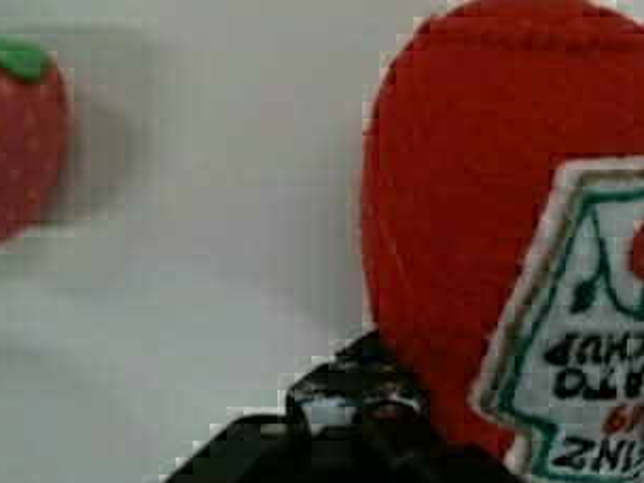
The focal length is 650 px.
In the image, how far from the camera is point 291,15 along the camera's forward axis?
0.172 meters

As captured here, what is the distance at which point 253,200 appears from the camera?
175 millimetres

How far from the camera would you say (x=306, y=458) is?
0.105m

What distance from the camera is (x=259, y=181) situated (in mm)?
175

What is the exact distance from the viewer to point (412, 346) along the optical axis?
0.124 meters

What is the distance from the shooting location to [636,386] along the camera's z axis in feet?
0.398

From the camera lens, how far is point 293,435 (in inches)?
4.11

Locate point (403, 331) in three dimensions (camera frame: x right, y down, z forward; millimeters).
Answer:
(16, 17, 125)

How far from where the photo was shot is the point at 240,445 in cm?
10.2

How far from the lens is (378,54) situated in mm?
173

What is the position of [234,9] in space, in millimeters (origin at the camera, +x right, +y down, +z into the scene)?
(-23, -60, 172)
